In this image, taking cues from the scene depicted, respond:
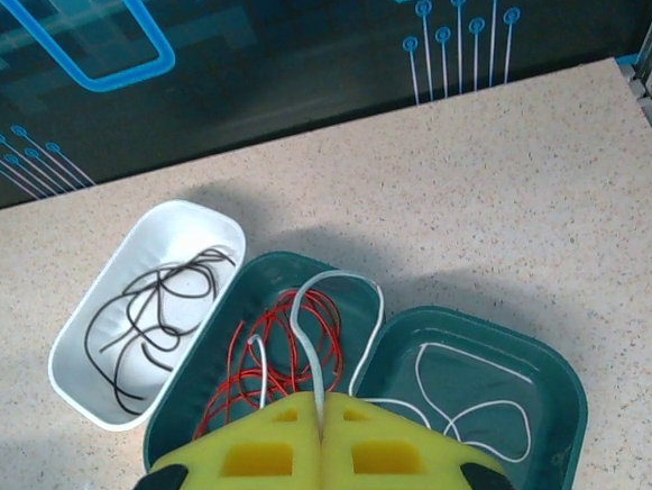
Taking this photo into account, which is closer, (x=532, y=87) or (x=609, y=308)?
(x=609, y=308)

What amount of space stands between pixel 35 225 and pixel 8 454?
1.102 ft

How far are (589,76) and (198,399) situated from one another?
1.872 feet

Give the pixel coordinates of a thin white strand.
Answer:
[337,274]

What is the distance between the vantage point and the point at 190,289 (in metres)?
0.531

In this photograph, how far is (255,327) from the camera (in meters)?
0.469

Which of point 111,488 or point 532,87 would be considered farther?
point 532,87

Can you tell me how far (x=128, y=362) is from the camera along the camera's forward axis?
503mm

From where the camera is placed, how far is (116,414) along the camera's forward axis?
0.450 metres

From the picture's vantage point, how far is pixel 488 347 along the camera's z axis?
38.6 cm

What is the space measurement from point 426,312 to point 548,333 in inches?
4.86

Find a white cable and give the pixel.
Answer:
(471,410)

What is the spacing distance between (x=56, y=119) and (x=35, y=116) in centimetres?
2.6

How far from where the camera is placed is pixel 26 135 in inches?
22.98

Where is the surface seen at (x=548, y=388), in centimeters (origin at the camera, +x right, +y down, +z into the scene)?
(18.5, 11.9, 36.6)

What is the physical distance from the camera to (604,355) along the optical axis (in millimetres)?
384

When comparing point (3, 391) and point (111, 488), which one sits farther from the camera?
point (3, 391)

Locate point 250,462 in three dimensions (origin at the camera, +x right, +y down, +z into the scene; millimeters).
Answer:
(-13, 36, 72)

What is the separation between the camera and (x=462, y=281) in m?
0.449
